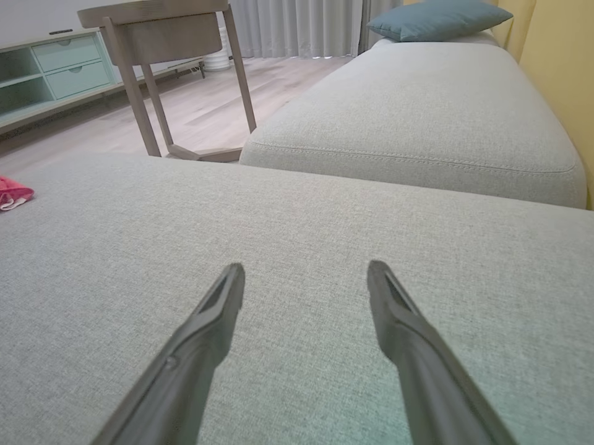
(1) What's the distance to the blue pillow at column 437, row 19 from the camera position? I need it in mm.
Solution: 1310
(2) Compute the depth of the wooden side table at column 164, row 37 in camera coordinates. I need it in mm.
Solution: 919
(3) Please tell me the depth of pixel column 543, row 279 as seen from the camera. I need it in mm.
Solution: 181
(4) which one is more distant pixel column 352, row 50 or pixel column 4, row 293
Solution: pixel column 352, row 50
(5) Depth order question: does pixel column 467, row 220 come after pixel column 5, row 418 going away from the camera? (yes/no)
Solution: Yes
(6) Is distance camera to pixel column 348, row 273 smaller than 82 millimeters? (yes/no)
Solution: No
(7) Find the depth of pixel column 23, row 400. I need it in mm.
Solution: 146
